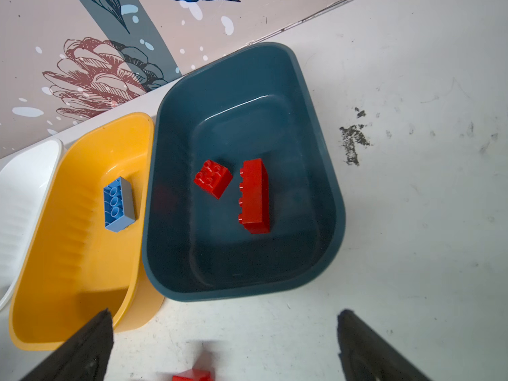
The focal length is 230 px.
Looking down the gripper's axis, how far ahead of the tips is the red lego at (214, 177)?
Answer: 7 inches
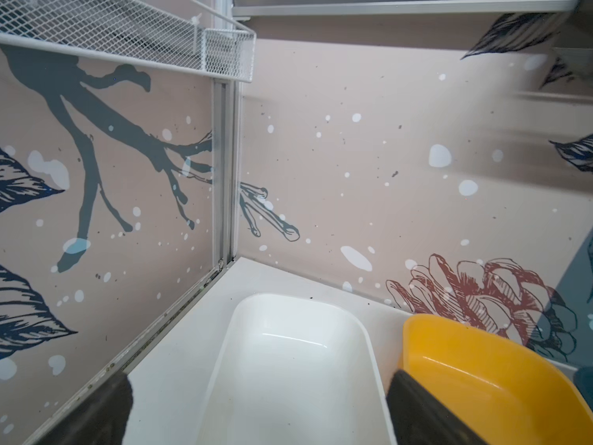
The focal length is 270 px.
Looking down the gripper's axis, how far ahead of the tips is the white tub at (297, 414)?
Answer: 5 inches
